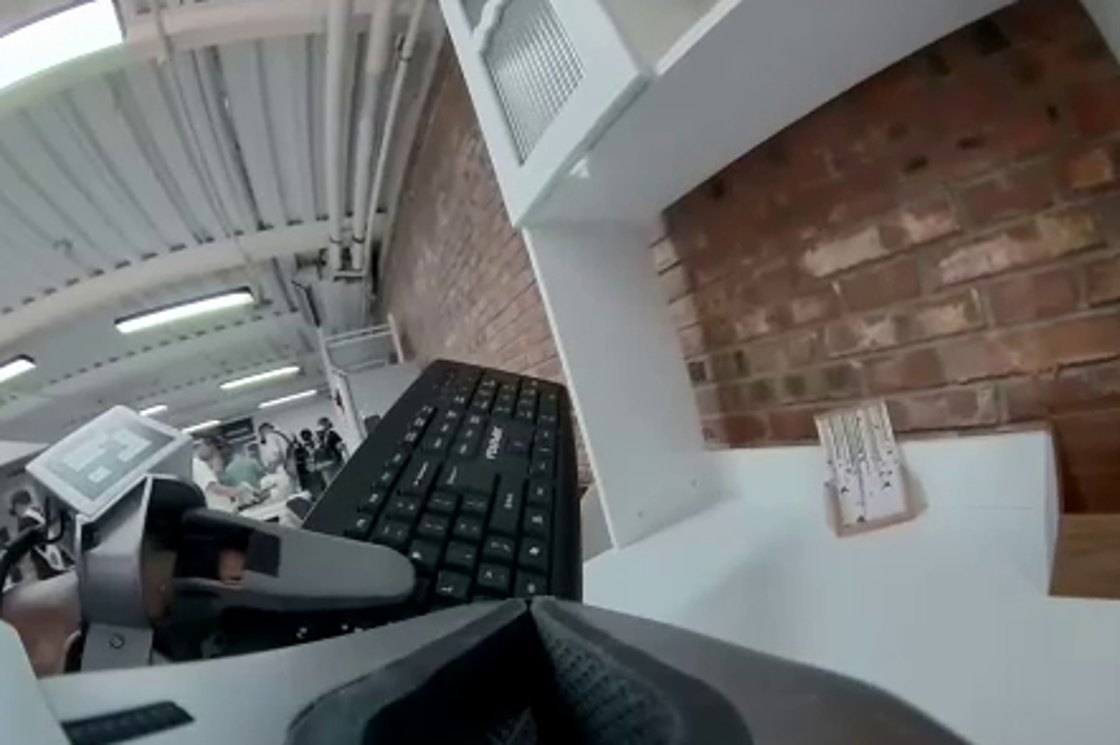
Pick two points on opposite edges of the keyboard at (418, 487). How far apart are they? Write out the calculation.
Actual size ≈ 16.1 cm
Edge pixels: (325, 495), (575, 474)
Apparent size = √((575 - 325)² + (495 - 474)²) = 251 px
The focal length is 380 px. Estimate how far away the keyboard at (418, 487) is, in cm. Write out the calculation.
Depth = focal length · actual size / apparent size = 380 · 16.1 / 251 = 24.4 cm
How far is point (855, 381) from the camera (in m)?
0.449
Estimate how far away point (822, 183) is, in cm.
40.8
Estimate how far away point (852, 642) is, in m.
0.227
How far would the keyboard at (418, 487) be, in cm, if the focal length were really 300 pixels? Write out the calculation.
Depth = focal length · actual size / apparent size = 300 · 16.1 / 251 = 19.2 cm
